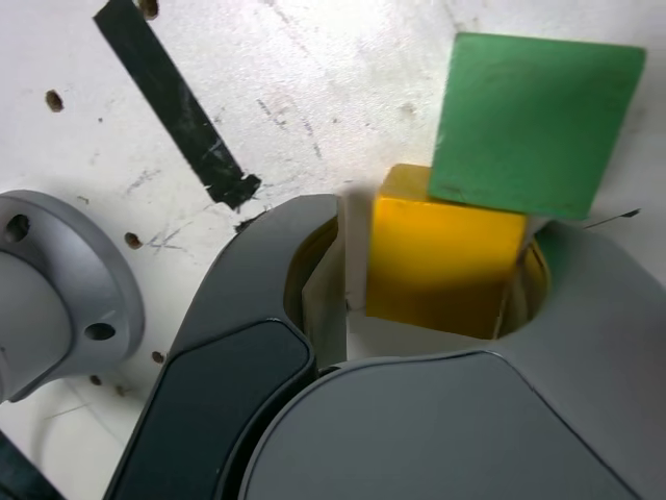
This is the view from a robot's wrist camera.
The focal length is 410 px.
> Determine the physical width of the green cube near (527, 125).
3.7 cm
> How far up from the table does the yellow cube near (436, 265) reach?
4.2 cm
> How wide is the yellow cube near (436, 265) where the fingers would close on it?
3.7 cm
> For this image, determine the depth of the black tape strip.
14.8 cm
